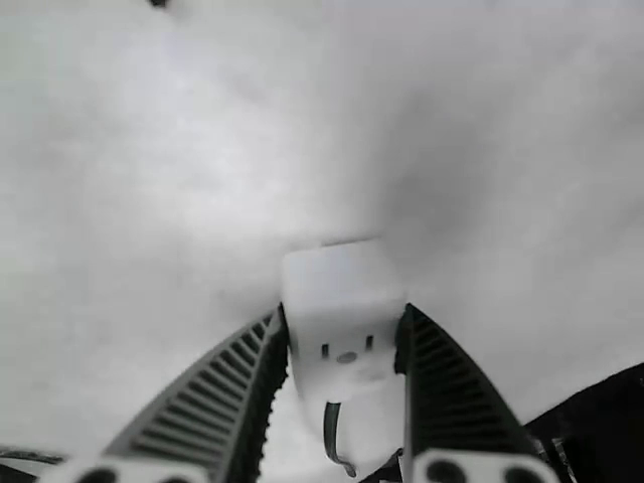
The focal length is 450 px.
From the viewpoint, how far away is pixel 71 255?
122 millimetres

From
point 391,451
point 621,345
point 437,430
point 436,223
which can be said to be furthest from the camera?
point 391,451

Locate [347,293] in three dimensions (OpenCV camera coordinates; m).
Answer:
(0.006, 0.012, 0.111)

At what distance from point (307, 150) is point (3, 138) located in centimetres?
6.6

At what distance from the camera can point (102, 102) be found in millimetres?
94

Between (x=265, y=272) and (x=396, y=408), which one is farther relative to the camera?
(x=396, y=408)

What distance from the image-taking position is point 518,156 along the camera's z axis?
0.114 m

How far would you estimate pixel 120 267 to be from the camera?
128mm

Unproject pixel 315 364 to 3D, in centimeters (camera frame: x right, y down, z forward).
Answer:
(-0.2, 3.3, 12.2)

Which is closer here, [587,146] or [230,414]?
[230,414]

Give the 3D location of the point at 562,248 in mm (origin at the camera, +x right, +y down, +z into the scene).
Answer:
(73, 2, 139)

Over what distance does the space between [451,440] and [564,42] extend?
0.083 m

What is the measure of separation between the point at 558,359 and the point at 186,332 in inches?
5.71

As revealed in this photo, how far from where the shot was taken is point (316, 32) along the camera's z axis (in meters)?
0.089

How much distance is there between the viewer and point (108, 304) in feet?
0.452

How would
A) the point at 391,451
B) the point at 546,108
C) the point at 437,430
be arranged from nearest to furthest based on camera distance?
the point at 437,430
the point at 546,108
the point at 391,451

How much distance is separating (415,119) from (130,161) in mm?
66

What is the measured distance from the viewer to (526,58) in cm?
9.7

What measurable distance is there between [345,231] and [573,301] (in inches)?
3.50

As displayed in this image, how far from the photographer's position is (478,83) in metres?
0.100

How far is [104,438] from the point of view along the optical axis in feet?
0.651

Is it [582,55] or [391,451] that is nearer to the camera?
[582,55]

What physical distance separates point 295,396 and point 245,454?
0.108m
